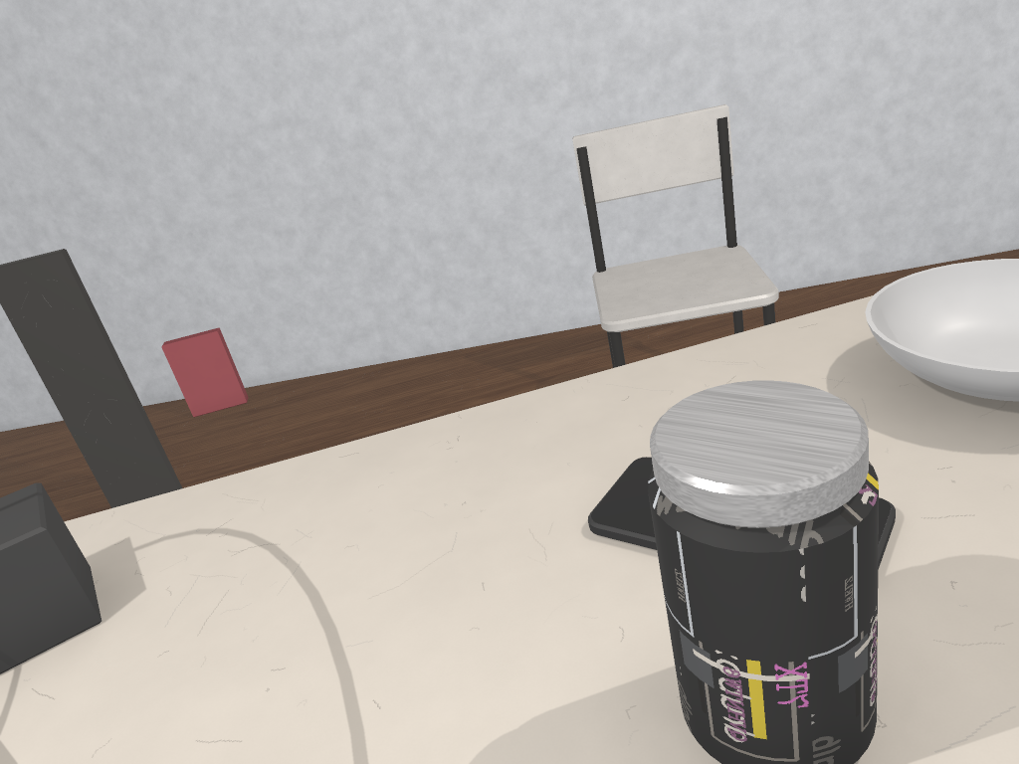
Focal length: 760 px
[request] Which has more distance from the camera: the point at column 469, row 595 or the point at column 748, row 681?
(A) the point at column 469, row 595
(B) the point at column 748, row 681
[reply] (A)
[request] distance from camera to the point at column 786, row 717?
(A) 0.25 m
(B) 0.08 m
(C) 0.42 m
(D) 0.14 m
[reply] (A)
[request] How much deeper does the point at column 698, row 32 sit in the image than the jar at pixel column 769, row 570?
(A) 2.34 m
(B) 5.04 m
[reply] (A)
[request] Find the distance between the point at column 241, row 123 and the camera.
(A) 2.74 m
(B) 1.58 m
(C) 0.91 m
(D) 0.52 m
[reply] (A)
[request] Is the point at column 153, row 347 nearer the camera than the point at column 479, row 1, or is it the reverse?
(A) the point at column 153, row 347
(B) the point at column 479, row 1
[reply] (B)
